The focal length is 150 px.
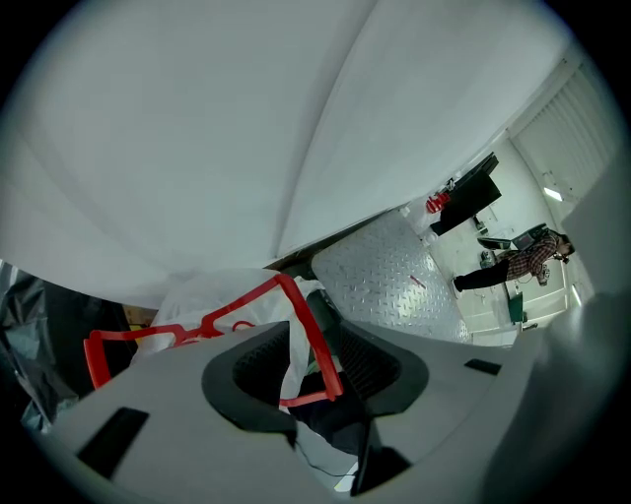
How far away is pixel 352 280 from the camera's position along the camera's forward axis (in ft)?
1.639

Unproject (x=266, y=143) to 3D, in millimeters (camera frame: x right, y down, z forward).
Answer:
(-52, -122, 142)

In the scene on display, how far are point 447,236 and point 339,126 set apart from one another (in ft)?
9.208

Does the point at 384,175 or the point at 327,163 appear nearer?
the point at 327,163

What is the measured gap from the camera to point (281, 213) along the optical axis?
0.282 meters

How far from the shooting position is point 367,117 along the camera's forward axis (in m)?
0.166

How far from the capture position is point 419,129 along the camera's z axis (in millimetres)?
243

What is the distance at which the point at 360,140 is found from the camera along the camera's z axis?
0.678ft

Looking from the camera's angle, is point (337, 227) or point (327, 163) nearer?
point (327, 163)

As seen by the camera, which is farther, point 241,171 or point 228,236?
point 228,236

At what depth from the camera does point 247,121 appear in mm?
110

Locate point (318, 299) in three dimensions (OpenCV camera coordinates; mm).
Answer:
(22, 184, 547)

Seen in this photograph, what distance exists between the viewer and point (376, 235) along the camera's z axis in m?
0.616

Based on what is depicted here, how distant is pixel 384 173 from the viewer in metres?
0.363

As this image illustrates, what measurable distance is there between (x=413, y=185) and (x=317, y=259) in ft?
2.151

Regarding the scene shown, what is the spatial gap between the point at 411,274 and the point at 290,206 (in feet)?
2.026

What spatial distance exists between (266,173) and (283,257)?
341 mm
